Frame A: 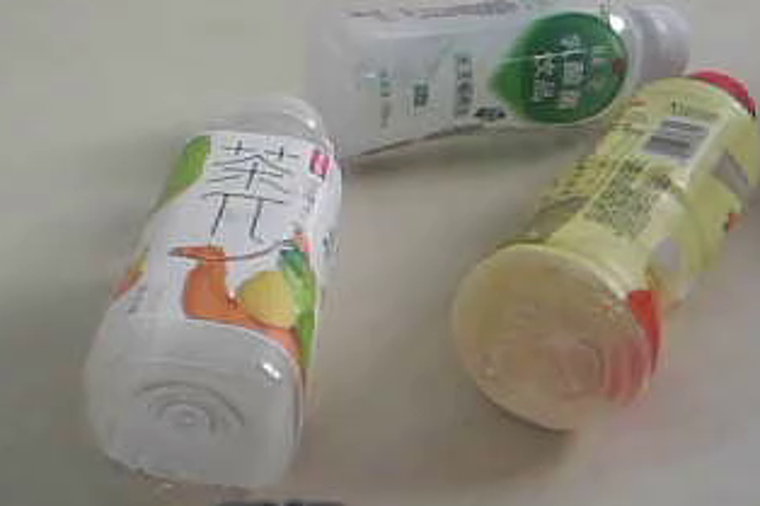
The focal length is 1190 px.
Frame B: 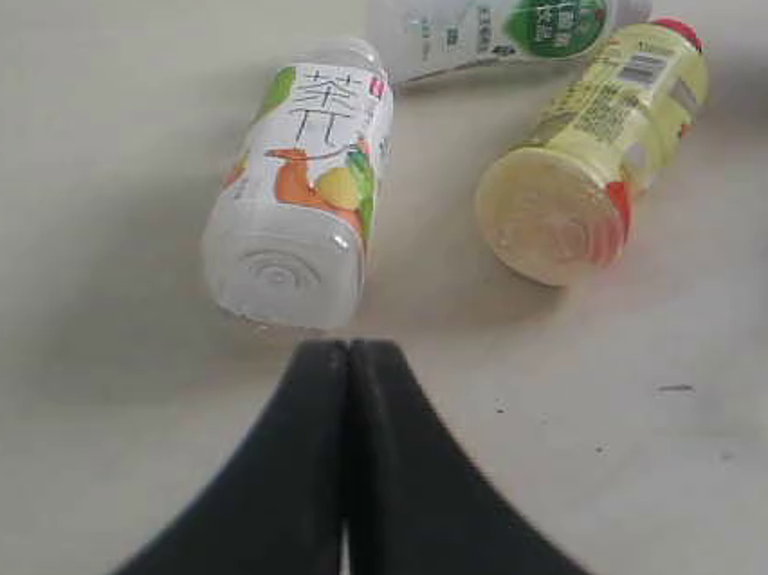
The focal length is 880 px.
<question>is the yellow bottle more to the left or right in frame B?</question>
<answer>right</answer>
